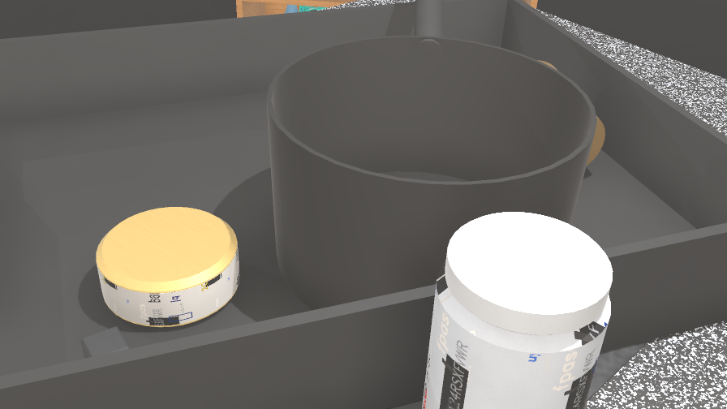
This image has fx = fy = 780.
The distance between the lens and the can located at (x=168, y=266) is 45.9cm.
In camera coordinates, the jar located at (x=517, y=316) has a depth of 30.8cm.
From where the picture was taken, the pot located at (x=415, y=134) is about 60.0cm away.
